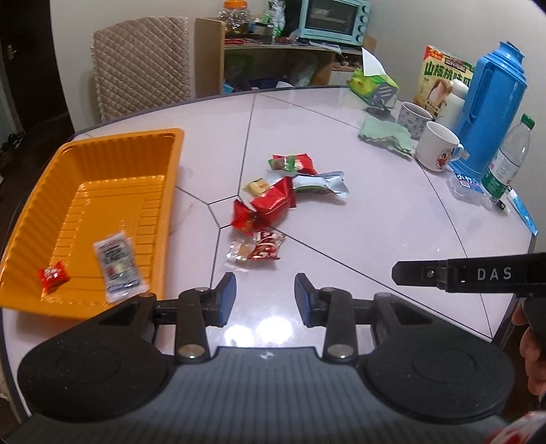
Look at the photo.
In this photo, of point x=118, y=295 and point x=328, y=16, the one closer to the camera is point x=118, y=295.
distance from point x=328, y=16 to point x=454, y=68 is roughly 0.850 meters
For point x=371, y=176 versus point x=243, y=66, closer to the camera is point x=371, y=176.
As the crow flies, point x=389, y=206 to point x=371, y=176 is 0.074 meters.
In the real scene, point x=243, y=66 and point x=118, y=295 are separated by 1.425 meters, point to point.
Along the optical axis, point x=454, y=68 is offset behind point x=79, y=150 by 0.169 meters.
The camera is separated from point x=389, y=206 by 0.372 meters.
